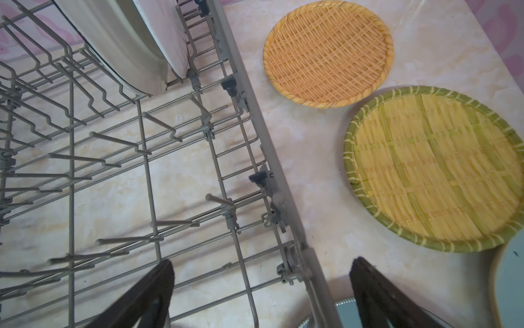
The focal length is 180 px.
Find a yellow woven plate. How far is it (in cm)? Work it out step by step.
Position in the image: (434, 154)
Opposite edges: (433, 87), (433, 248)
Apparent span = 248 - 87 = 161 px
Physical span ≈ 17.5 cm
Distance = focal length · physical span / apparent span = 180 · 17.5 / 161 = 19.6 cm
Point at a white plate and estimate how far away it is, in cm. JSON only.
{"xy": [122, 43], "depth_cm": 15.6}
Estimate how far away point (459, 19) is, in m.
0.268
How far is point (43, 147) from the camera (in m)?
0.295
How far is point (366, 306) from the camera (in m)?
0.080
